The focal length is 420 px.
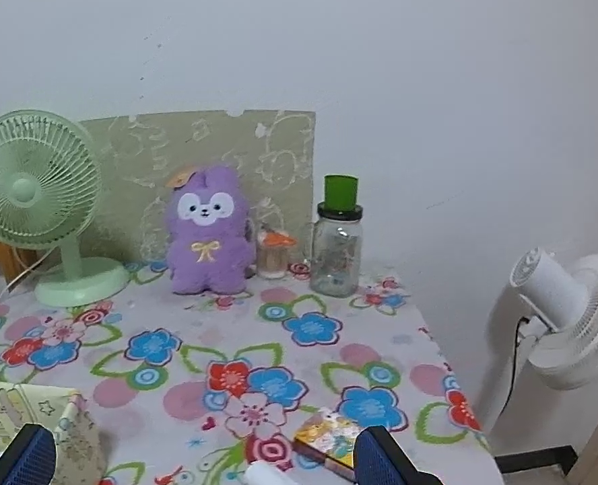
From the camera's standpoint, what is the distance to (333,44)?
683 mm

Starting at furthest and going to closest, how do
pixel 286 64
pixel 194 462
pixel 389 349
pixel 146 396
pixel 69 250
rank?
pixel 286 64 → pixel 69 250 → pixel 389 349 → pixel 146 396 → pixel 194 462

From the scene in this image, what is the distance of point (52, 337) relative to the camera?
0.51 m

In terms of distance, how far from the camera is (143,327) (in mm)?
549

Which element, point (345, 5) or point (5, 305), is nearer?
point (5, 305)

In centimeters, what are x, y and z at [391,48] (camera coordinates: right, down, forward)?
(18.3, -35.5, 69.1)

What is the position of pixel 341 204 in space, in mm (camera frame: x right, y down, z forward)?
(65, -58, 634)

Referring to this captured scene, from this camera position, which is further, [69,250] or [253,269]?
[253,269]

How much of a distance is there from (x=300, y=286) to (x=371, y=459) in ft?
1.99

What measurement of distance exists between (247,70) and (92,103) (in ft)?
0.94

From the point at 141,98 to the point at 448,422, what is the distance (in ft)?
2.25

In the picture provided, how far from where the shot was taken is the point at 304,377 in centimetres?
47.2

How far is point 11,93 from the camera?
62.8cm

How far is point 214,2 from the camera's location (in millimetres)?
635

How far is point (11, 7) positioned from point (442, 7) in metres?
0.80

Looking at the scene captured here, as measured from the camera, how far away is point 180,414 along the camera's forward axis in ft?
1.29

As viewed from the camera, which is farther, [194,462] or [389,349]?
[389,349]

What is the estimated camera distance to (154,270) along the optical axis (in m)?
0.74

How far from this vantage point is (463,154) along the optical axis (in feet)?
2.52

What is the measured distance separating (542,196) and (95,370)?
0.92m

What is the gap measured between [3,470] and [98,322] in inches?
21.34

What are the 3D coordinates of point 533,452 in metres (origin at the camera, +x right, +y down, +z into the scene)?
(0.845, 0.639, 1.123)

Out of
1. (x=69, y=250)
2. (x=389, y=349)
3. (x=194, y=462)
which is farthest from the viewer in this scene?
(x=69, y=250)
